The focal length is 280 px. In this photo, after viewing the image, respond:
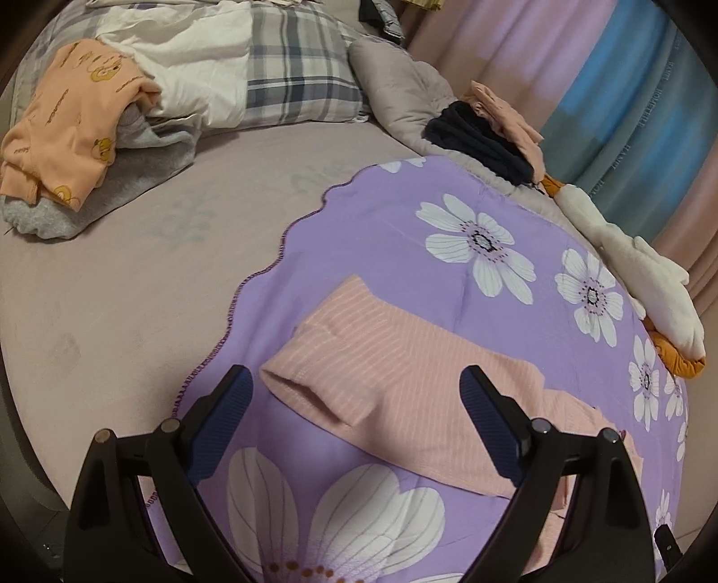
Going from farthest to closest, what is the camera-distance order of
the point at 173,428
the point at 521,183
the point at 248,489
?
the point at 521,183
the point at 248,489
the point at 173,428

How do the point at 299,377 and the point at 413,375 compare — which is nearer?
the point at 299,377

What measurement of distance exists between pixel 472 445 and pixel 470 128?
1.956 feet

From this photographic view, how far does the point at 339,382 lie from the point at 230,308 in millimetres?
98

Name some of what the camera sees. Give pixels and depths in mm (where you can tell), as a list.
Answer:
- mauve sheet [134, 268]: 168 mm
- orange printed garment [67, 120]

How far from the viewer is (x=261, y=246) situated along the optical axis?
235 mm

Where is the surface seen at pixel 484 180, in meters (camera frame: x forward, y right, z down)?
(0.527, 0.275, -0.251)

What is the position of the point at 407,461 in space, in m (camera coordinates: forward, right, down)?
(0.157, 0.031, 0.112)

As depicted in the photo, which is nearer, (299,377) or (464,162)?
(299,377)

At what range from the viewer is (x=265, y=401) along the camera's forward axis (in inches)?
6.13

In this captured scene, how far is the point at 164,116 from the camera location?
0.589ft

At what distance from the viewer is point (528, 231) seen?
0.494m

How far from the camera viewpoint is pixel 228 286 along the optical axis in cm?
19.7

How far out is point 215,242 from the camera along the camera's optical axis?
0.218 meters

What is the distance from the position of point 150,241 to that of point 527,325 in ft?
1.438

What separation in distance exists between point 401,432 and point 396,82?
712 mm

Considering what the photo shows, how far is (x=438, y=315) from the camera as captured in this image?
261 millimetres

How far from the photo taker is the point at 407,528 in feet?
0.419
